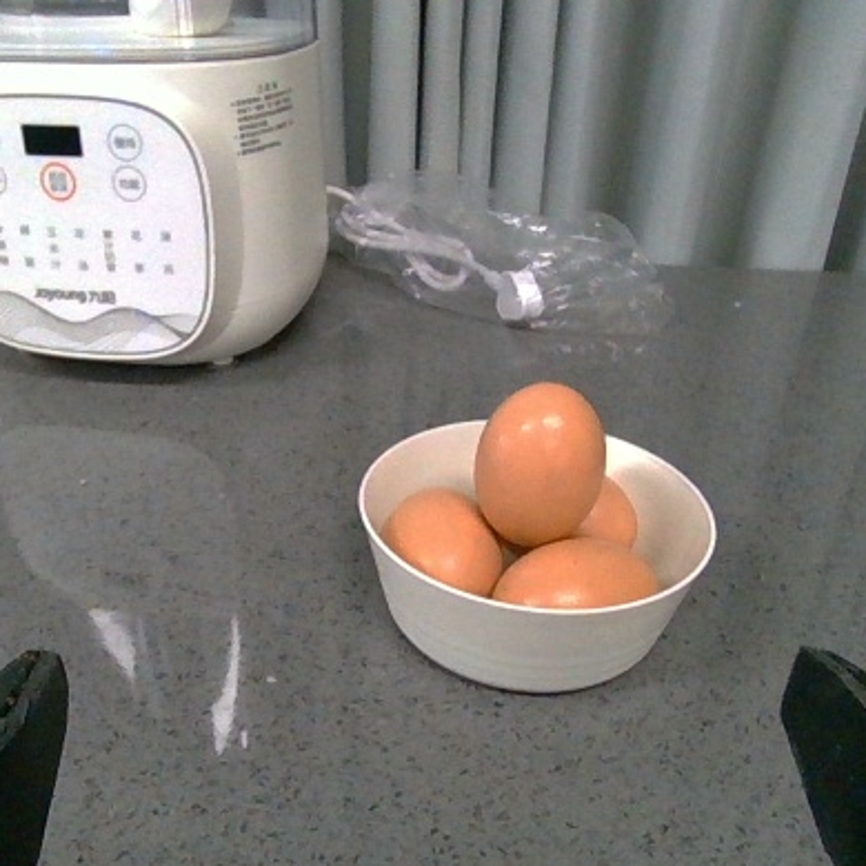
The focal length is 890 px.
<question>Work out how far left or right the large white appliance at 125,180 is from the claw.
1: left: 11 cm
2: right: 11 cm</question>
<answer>1</answer>
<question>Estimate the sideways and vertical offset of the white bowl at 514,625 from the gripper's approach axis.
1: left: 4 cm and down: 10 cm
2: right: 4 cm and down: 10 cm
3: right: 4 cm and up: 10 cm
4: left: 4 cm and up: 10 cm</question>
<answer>2</answer>
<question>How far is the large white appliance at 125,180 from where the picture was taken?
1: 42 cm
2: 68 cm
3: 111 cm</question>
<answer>1</answer>
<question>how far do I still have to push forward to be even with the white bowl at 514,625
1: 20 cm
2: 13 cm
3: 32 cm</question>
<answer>2</answer>
